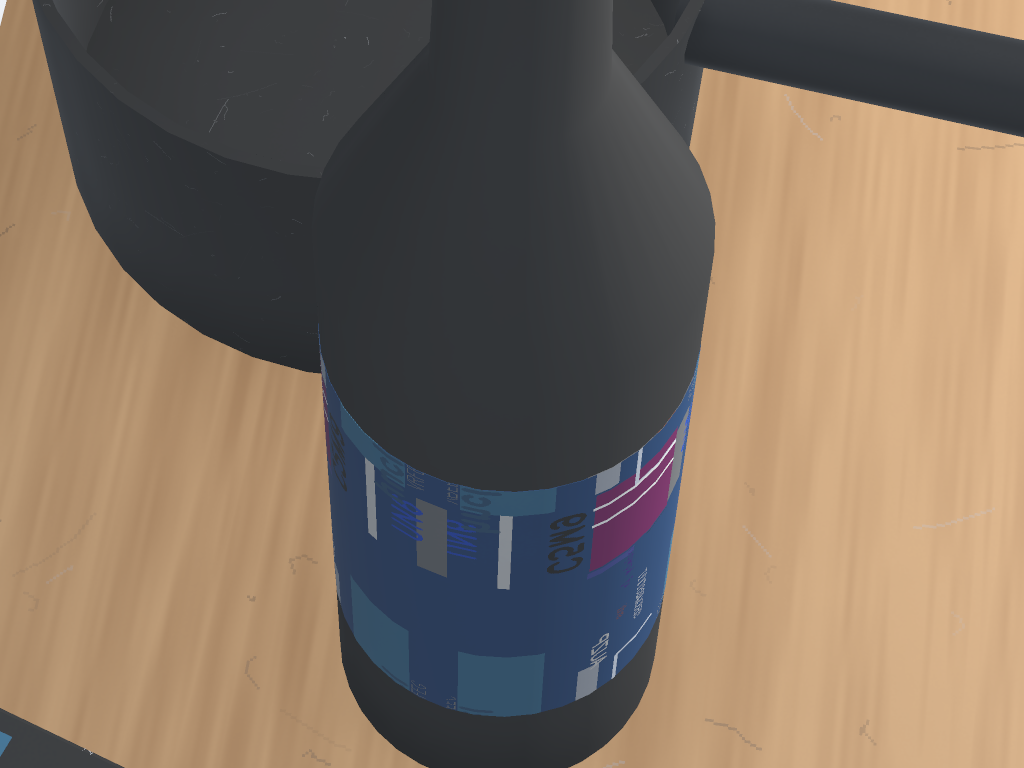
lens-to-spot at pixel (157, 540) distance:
76 cm.
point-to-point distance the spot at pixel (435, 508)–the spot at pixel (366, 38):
25 cm.
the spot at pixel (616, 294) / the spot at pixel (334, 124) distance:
27 cm.
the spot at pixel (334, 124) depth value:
81 cm.
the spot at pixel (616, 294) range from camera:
56 cm.
